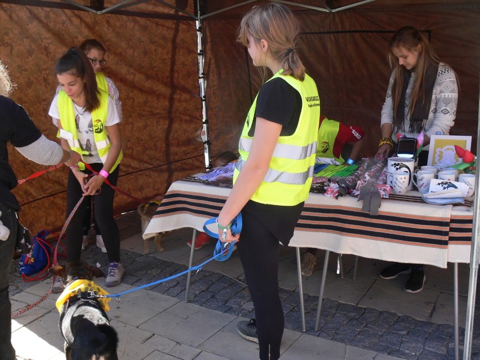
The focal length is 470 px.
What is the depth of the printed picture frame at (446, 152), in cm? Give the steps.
Endpoints: (428, 150), (470, 150)
Physical size ≈ 25.7 cm
Size in the image = 470 − 428 = 42 px
Distance = focal length × physical size / size in the image = 470 × 25.7 / 42 = 287.6 cm
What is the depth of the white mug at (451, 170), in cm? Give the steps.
Endpoints: (441, 170), (459, 170)
Physical size ≈ 10.1 cm
Size in the image = 459 − 441 = 18 px
Distance = focal length × physical size / size in the image = 470 × 10.1 / 18 = 263.7 cm
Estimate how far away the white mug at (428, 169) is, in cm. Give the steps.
Endpoints: (420, 166), (437, 172)
Physical size ≈ 10.6 cm
Size in the image = √((437 − 420)² + (172 − 166)²) = 18 px
Distance = focal length × physical size / size in the image = 470 × 10.6 / 18 = 276.8 cm
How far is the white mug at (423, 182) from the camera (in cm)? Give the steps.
Endpoints: (422, 170), (422, 194)
Physical size ≈ 13.7 cm
Size in the image = 194 − 170 = 24 px
Distance = focal length × physical size / size in the image = 470 × 13.7 / 24 = 268.3 cm
